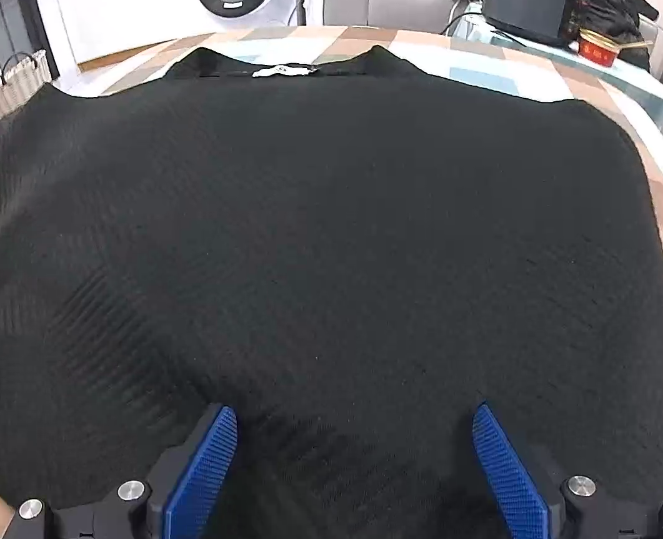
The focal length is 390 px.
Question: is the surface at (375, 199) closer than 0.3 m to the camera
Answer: Yes

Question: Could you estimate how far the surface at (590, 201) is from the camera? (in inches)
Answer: About 6.6 in.

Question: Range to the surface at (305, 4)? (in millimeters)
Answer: Roughly 1942 mm from the viewpoint.

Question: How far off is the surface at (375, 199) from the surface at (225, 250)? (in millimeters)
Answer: My estimate is 70 mm.

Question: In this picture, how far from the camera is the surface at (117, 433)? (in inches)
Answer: Depth: 4.3 in.

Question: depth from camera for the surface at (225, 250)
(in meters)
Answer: 0.157 m or so.

